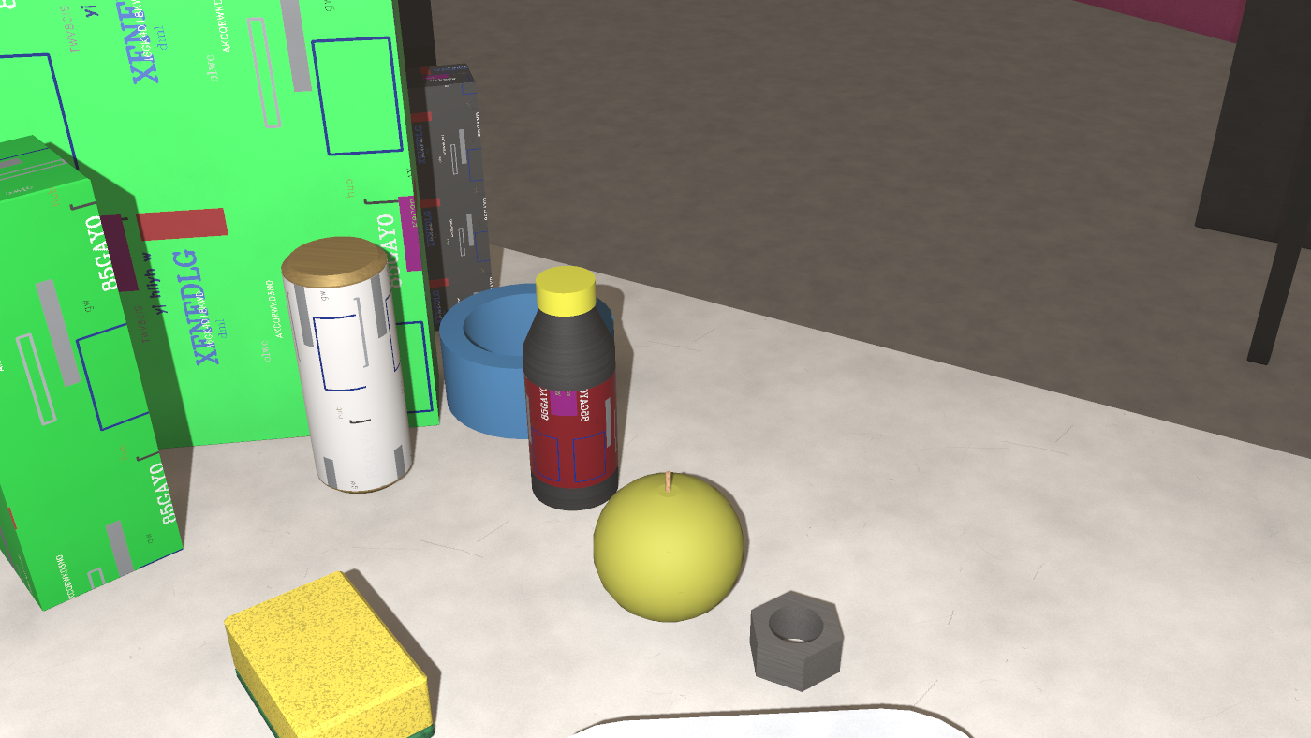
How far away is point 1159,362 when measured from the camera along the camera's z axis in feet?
7.542

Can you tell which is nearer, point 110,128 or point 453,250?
point 110,128

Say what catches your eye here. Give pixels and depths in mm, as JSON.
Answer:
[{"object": "sponge", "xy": [328, 666], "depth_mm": 545}, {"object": "can", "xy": [348, 362], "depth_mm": 659}]

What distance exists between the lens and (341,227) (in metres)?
0.690

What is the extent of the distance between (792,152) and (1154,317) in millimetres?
1036

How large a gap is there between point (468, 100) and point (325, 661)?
37.4cm

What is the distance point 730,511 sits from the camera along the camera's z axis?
604mm

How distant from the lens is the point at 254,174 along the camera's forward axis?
66.8cm

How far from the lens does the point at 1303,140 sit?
258.8 cm

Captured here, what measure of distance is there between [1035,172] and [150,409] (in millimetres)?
2637

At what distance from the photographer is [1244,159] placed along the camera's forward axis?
8.731ft

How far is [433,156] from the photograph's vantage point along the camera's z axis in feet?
2.617

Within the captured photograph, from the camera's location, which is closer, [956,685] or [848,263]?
[956,685]

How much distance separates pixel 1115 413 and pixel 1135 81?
311.4 cm

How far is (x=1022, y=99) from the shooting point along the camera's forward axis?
11.367 ft

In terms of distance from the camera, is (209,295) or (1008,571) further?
(209,295)

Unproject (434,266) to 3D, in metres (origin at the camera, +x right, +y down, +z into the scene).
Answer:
(-0.143, -0.066, 0.835)

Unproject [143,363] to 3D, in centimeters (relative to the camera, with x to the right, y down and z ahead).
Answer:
(-28.3, -0.3, 71.4)
